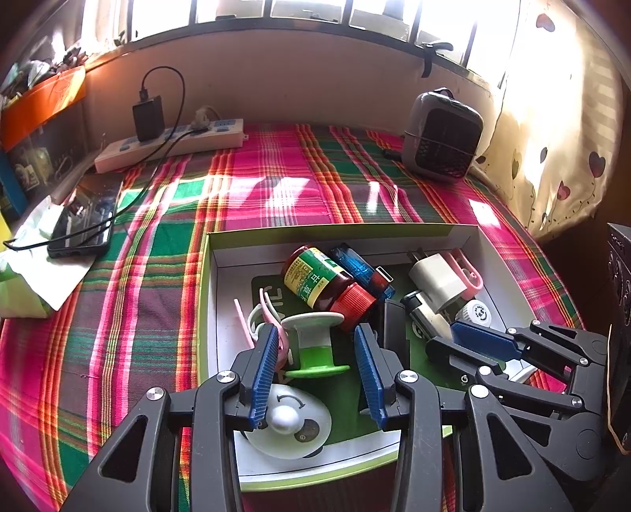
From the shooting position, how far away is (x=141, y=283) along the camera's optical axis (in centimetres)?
15.1

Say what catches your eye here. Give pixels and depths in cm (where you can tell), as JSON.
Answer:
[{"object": "shallow green-rimmed box", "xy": [212, 299], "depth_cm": 14.4}, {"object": "phone", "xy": [87, 217]}, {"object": "black charger", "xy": [148, 119], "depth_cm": 24.7}, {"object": "green-and-white spool", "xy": [315, 338], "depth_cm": 11.2}, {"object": "white round gadget", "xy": [288, 421], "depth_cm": 9.3}]

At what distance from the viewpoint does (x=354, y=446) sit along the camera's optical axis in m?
0.106

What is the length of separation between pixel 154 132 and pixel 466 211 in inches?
18.76

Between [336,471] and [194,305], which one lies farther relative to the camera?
[194,305]

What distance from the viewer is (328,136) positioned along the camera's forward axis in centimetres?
37.8

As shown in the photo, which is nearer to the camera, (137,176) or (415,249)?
(415,249)

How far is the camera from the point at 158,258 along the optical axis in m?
0.168

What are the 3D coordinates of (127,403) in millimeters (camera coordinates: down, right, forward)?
(84, -115, 98)

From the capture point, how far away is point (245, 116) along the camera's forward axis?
37.8 centimetres

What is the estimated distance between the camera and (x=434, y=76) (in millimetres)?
337

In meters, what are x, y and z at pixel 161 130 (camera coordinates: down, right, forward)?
(-0.218, -0.243, 0.282)

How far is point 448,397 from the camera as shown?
0.220 feet

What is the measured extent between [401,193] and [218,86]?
0.366 m

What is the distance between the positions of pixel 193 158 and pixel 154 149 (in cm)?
6.9

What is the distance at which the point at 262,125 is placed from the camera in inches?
14.92

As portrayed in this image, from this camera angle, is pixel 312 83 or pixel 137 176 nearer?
pixel 137 176

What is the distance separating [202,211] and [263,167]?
105mm
